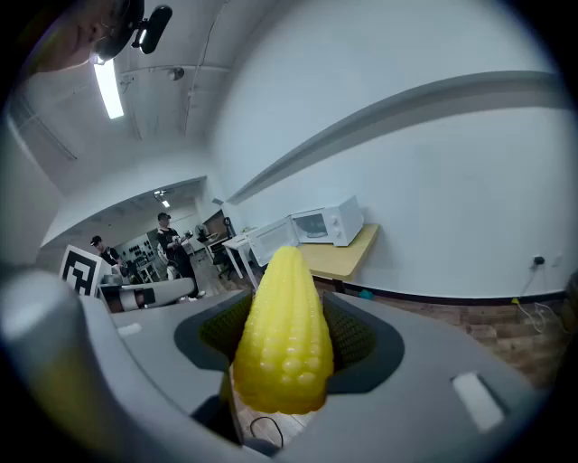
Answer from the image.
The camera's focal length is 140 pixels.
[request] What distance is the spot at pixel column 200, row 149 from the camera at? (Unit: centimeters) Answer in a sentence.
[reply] From the lens, the spot at pixel column 200, row 149 is about 233.3 centimeters away.
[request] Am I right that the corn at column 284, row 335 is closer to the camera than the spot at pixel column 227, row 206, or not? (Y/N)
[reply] Y
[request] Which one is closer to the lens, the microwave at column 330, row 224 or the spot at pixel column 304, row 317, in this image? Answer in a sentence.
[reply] Between the microwave at column 330, row 224 and the spot at pixel column 304, row 317, the one more in the foreground is the spot at pixel column 304, row 317.
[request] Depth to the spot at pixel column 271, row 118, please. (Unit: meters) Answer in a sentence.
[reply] From the lens, the spot at pixel column 271, row 118 is about 1.047 meters away.
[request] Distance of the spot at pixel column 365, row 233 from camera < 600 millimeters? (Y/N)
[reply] N
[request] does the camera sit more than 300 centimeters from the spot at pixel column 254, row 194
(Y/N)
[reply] N
